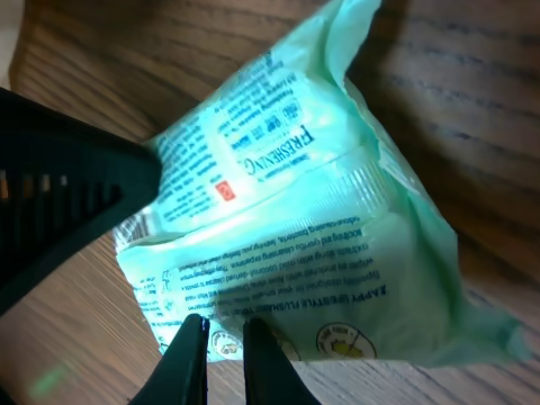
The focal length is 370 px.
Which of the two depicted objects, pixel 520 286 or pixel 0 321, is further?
pixel 0 321

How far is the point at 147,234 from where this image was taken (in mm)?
121

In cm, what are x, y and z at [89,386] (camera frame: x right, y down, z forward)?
(-11.8, 12.0, 22.7)

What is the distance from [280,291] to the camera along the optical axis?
0.291 ft

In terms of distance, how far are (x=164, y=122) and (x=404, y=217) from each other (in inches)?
3.43

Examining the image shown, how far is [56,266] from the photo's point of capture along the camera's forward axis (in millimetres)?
94

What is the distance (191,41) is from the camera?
0.11 metres

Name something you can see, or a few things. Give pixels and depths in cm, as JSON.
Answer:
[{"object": "green packet", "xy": [296, 214], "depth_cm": 8.2}]

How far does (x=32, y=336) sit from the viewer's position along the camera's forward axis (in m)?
0.25

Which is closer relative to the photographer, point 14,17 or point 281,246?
point 281,246

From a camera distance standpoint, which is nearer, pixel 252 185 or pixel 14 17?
pixel 252 185

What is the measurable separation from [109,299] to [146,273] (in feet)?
0.25

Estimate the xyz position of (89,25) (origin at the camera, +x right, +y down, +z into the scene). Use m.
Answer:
(-0.066, -0.065, 0.128)

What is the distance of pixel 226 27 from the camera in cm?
10.2

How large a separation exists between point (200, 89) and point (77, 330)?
0.18 meters

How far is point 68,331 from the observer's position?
8.57 inches

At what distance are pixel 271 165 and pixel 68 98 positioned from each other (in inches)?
4.48

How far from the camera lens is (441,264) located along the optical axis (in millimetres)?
75
